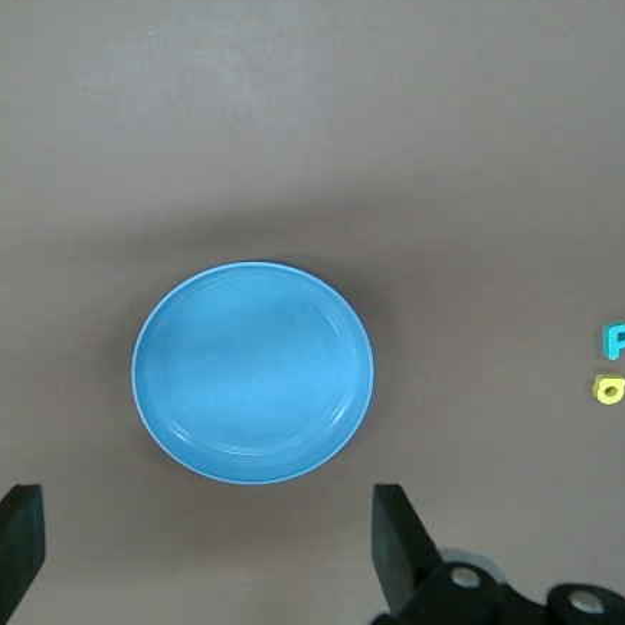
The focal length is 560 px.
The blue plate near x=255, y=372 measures 7.7 in across.
